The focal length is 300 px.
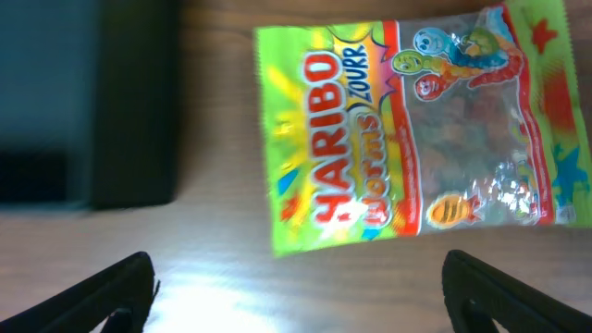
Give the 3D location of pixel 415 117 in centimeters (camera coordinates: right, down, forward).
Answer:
(7.3, -2.8, 17.7)

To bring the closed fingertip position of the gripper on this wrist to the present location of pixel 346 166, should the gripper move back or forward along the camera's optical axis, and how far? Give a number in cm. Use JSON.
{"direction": "forward", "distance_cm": 8.3}

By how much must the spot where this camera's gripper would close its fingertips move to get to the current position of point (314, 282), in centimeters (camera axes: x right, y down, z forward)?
(1.3, 3.9, 9.5)

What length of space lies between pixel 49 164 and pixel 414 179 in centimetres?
23.0

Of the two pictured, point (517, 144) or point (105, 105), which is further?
point (517, 144)

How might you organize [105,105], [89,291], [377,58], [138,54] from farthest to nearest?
[377,58] > [138,54] > [105,105] > [89,291]

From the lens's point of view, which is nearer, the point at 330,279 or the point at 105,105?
the point at 105,105

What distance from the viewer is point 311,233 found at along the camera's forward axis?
0.184 meters

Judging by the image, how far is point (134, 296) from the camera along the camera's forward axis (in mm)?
85

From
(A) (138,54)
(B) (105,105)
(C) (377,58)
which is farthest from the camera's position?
(C) (377,58)

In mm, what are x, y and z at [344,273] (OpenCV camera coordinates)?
(32, 68, 189)

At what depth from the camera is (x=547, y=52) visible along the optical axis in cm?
17.5

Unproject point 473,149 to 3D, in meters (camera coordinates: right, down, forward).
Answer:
(0.104, -0.009, 0.173)

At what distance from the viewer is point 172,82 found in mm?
200

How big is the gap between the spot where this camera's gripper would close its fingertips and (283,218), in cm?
8.9

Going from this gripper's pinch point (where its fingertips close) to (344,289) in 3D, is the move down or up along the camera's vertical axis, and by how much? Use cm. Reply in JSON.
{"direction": "down", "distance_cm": 4.3}

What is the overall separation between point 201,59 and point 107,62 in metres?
0.079

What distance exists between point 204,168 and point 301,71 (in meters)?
0.089

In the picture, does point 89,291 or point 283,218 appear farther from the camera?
point 283,218

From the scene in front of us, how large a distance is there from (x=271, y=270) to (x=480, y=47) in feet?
0.619

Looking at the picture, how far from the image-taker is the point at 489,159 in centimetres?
17.2

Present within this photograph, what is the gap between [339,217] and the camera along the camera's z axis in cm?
18.0

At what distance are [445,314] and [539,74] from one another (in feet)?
0.506

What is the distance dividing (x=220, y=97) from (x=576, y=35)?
0.772 feet

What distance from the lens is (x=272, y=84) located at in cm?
19.0

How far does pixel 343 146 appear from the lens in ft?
0.589

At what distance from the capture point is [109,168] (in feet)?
0.444
